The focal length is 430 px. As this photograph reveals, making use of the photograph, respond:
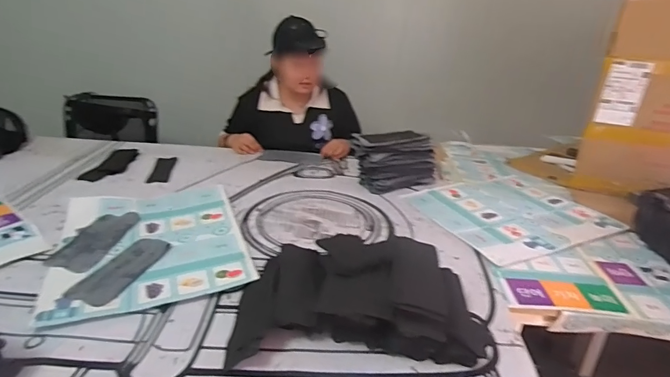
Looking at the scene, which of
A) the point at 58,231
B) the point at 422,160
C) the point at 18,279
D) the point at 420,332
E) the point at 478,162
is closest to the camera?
the point at 420,332

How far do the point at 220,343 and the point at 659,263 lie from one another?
102.4 centimetres

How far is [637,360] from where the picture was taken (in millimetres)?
1618

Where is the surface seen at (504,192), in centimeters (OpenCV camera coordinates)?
(53.2, 1.2, 135.3)

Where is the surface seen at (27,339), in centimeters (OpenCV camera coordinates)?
(-52.4, 25.6, 71.9)

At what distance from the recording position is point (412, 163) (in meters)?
1.308

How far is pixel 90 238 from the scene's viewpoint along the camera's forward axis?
3.268ft

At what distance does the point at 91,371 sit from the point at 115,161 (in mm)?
959

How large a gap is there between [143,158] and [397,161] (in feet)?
2.924

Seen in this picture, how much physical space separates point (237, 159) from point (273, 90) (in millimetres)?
387

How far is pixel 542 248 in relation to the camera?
1054 millimetres

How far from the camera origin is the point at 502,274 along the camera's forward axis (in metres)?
0.955

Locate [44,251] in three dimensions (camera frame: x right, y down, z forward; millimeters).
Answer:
(-669, 145, 973)

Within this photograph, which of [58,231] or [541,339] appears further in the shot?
[541,339]

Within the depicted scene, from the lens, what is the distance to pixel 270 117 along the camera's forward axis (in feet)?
5.822

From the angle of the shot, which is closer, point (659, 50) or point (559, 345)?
point (659, 50)

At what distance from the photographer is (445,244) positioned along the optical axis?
1.041 m

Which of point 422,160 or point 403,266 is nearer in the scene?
point 403,266

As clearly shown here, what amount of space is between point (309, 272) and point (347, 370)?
180 mm

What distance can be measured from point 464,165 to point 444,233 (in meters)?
0.580

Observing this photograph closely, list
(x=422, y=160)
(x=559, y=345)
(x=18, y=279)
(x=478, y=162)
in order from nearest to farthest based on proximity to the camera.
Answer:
(x=18, y=279) → (x=422, y=160) → (x=478, y=162) → (x=559, y=345)

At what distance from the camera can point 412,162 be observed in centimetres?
130.8

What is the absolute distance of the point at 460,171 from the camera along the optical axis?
151.9 cm
